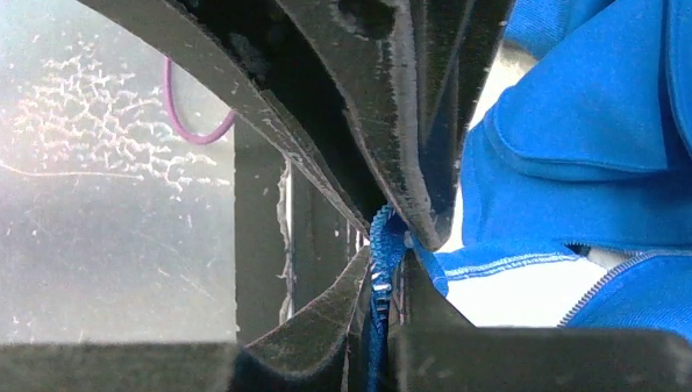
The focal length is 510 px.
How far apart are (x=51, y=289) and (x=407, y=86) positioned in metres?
0.564

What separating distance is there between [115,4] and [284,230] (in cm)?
36.7

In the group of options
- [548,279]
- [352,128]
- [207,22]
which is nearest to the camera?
[207,22]

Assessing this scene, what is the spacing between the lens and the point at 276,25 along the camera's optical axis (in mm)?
84

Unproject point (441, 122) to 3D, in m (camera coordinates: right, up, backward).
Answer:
(0.021, 0.016, -0.108)

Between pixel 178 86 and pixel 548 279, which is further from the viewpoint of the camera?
pixel 178 86

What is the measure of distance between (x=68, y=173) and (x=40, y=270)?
0.103 meters

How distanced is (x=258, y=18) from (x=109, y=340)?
1.662ft

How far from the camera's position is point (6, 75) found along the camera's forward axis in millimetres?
585

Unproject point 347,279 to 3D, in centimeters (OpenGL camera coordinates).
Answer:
(0.1, -1.9, -11.3)

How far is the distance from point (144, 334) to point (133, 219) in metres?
0.109

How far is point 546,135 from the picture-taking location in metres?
0.311

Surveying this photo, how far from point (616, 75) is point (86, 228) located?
49.4 cm

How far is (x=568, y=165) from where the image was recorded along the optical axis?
0.314 metres

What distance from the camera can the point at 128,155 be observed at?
51.4 cm

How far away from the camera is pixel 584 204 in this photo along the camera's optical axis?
0.331 m

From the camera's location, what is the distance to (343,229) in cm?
42.4

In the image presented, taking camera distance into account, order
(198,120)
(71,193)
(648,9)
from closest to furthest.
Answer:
(648,9) < (198,120) < (71,193)

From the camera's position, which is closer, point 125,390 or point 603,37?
point 125,390

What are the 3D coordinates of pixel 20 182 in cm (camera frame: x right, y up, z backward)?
(-33.6, 1.5, -56.9)

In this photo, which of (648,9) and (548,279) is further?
(548,279)

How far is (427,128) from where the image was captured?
10.2 centimetres

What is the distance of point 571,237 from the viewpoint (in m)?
0.335
